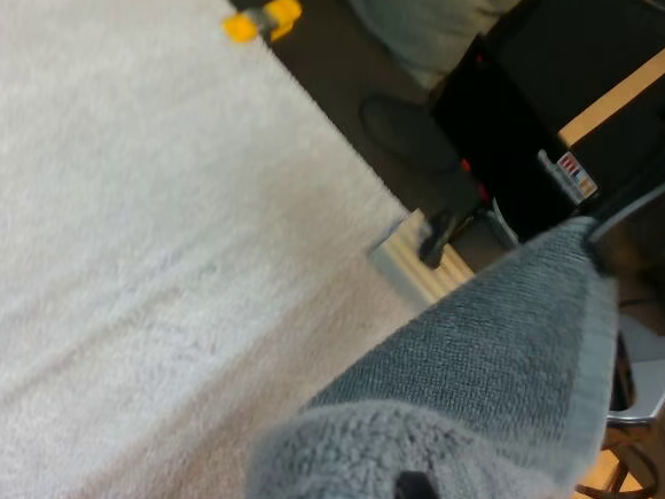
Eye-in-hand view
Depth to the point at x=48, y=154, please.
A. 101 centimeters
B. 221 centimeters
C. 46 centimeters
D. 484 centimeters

C.

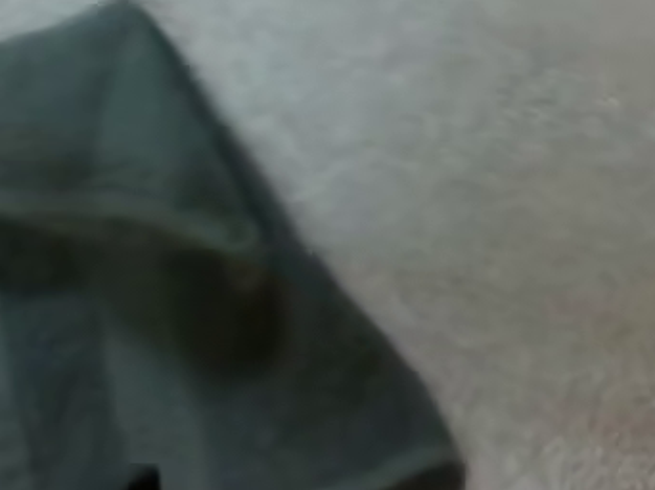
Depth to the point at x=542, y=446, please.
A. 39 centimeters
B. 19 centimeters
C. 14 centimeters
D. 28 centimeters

A.

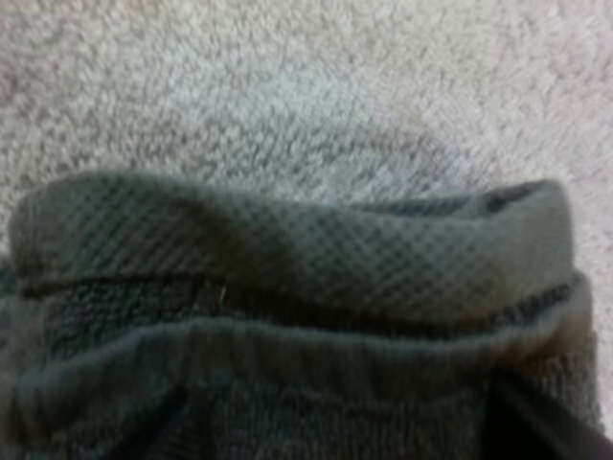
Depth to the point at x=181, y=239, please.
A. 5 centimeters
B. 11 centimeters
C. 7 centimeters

B.

